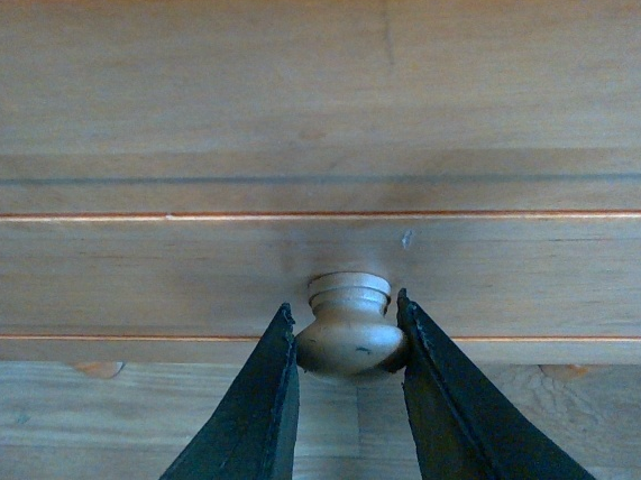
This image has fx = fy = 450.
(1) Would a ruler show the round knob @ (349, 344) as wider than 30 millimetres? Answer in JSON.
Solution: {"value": false}
